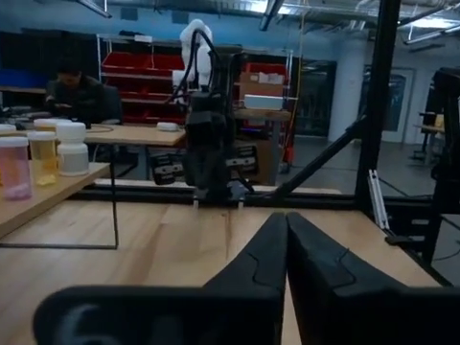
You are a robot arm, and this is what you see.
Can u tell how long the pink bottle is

6.3 cm.

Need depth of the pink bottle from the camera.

30.3 cm.

